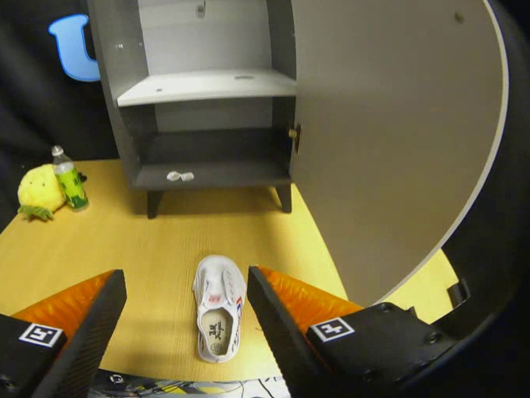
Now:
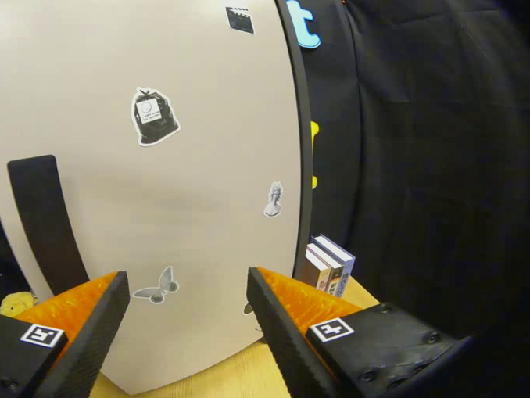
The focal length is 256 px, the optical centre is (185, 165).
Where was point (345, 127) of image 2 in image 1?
hidden
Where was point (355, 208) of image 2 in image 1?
hidden
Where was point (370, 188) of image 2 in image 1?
hidden
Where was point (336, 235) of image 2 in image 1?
hidden
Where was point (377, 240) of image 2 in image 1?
hidden
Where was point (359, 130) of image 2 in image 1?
hidden
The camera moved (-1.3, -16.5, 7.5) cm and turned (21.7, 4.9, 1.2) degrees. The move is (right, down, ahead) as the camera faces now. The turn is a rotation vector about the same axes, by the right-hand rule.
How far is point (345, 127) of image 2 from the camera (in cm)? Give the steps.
In image 1: hidden, so can't triangulate
Depth ≈ 89.8 cm
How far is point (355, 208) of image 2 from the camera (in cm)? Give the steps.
In image 1: hidden, so can't triangulate
Depth ≈ 95.2 cm
